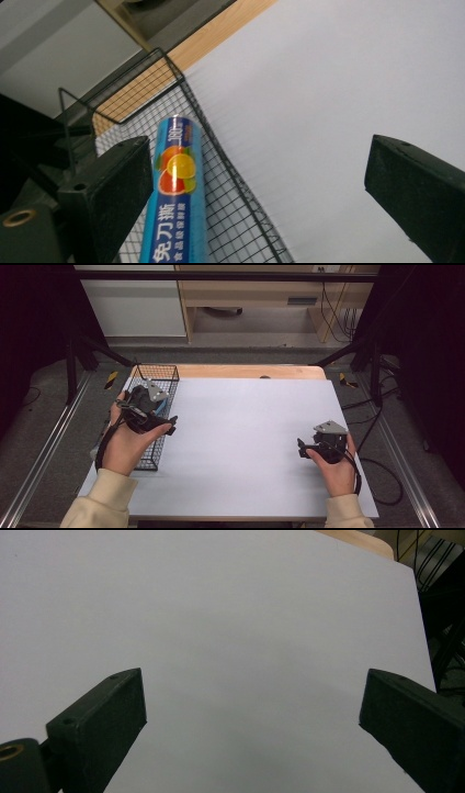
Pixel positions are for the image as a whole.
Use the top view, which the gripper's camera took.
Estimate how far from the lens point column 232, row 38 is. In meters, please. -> 0.407 m.
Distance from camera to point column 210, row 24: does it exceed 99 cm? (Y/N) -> N.
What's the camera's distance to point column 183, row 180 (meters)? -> 0.242 m.
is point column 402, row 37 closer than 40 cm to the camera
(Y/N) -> Y.
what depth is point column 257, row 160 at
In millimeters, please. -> 305 mm.
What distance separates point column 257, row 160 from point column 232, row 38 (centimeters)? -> 22.3 cm.
